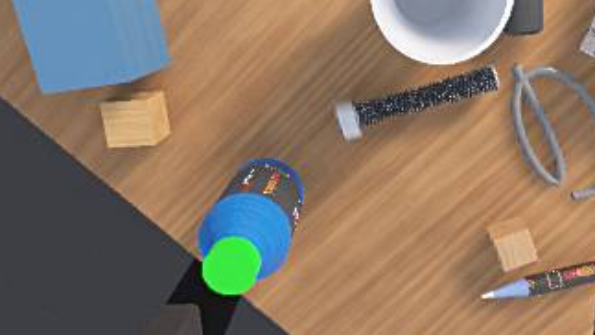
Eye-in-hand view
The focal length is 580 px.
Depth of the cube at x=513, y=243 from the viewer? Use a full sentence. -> From the viewpoint of this photo, the cube at x=513, y=243 is 41.5 cm away.
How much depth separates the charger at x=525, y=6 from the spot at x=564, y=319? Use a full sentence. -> Compared with the charger at x=525, y=6, the spot at x=564, y=319 is farther from the lens by 9.4 cm.
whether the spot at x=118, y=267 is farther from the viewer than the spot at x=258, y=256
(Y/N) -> Y.
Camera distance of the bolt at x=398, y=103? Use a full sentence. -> From where the picture was taken, the bolt at x=398, y=103 is about 40.1 cm away.
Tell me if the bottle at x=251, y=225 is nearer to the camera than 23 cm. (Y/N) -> N.
